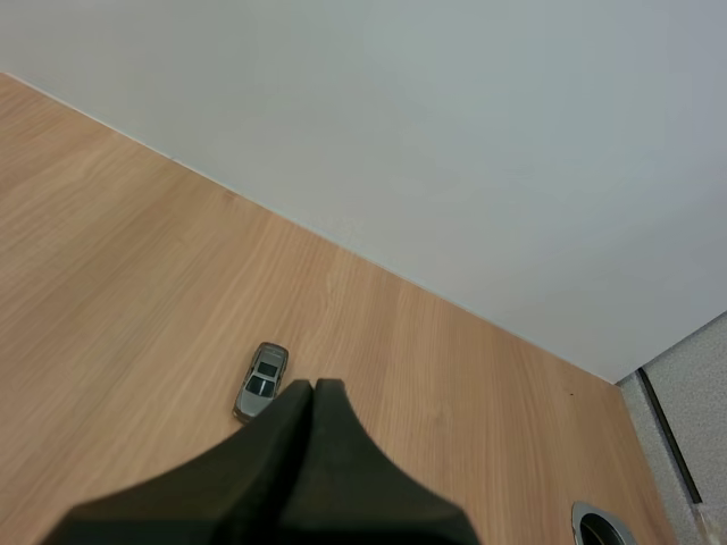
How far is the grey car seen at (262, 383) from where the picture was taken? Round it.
about 32 centimetres
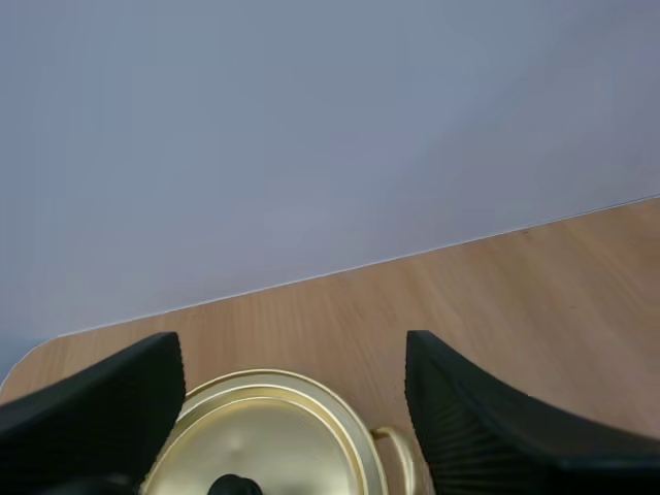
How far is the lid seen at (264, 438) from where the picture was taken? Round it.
about 26 centimetres
